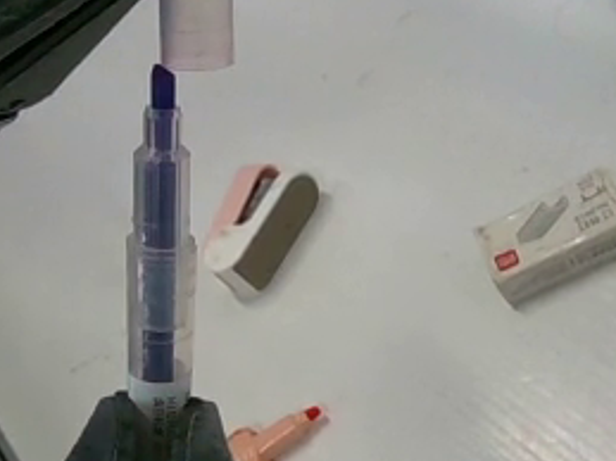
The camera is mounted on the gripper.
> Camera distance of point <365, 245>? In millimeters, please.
About 431 millimeters.
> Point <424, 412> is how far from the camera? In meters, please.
The depth is 0.368 meters.
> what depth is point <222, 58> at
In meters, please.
Its depth is about 0.125 meters.
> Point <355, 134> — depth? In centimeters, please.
Around 47.5 centimeters.
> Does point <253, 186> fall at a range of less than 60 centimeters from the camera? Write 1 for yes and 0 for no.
1
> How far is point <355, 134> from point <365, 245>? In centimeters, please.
Best guess: 7.0 centimeters.
